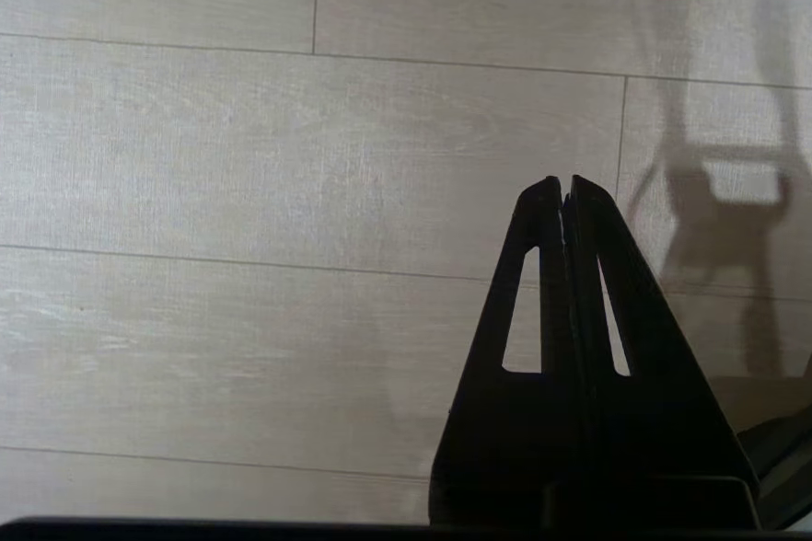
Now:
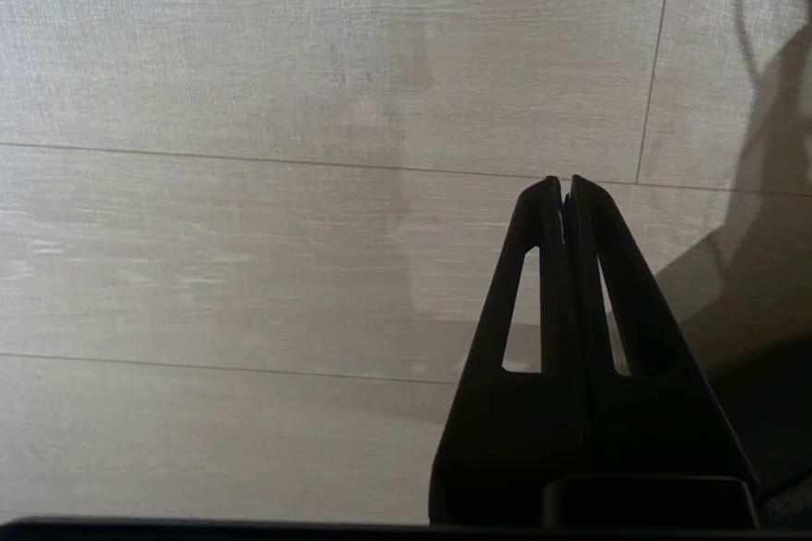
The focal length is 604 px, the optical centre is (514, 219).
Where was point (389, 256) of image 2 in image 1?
[405, 351]
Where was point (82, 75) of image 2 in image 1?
[181, 199]
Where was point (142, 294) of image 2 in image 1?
[186, 388]
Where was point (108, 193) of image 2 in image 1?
[178, 295]
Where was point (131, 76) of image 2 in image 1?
[219, 200]
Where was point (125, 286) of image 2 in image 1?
[173, 380]
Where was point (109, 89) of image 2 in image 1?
[200, 210]
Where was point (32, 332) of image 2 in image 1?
[78, 427]
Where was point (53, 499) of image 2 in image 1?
out of view
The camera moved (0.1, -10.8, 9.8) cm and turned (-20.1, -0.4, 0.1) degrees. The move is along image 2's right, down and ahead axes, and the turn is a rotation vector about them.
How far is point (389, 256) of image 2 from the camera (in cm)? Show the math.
Same point in image 1: (405, 351)
Lens distortion: small
Corrected for the turn = (405, 351) rotated by (20.1, 0.4, -0.1) degrees = (411, 137)
Disparity in y = 137 - 256 = -119 px
Pixels from centre = 137 - 219 = -82 px
Depth = (focal length * move down - pixels from centre * move ahead) / disparity = (604 * (-10.8) - (-82) * 9.8) / (-119) = (-6523.2 - (-803.6)) / (-119) = -5719.6 / (-119) = 48.1 cm
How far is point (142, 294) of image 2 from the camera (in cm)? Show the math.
Same point in image 1: (186, 388)
Lens distortion: small
Corrected for the turn = (186, 388) rotated by (20.1, 0.4, -0.1) degrees = (203, 172)
Disparity in y = 172 - 294 = -122 px
Pixels from centre = 172 - 219 = -47 px
Depth = (focal length * move down - pixels from centre * move ahead) / disparity = (604 * (-10.8) - (-47) * 9.8) / (-122) = (-6523.2 - (-460.6)) / (-122) = -6062.6 / (-122) = 49.7 cm
